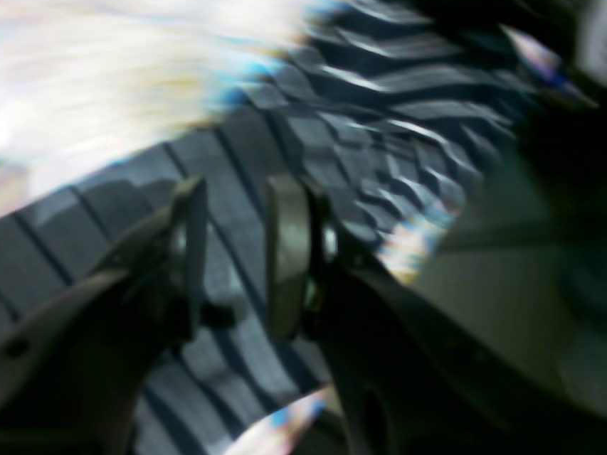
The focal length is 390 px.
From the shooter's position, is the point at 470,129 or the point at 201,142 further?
the point at 470,129

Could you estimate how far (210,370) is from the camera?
0.213 meters

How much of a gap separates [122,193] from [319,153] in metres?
0.112

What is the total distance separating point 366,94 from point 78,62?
16.5 cm

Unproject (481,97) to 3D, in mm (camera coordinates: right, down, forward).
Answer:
(126, -93, 296)

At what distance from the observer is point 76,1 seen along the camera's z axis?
183 mm

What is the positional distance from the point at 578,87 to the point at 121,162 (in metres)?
0.350

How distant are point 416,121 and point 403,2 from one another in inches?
3.34

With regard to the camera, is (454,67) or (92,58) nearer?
(92,58)

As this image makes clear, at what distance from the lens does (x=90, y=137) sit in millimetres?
186

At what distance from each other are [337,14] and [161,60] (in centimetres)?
12.0

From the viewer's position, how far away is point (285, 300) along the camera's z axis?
0.314 ft

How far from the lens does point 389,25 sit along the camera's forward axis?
26.6 centimetres

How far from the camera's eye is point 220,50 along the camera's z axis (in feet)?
0.718

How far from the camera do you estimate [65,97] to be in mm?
181

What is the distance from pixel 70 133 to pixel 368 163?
6.60 inches

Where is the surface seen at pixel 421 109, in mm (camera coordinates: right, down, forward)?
(75, -77, 263)

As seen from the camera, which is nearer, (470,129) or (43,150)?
(43,150)

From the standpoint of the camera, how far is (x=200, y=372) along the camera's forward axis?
0.690ft

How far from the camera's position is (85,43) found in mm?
184

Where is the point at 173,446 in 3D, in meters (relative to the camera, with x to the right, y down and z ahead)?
(-0.071, 0.121, 0.204)
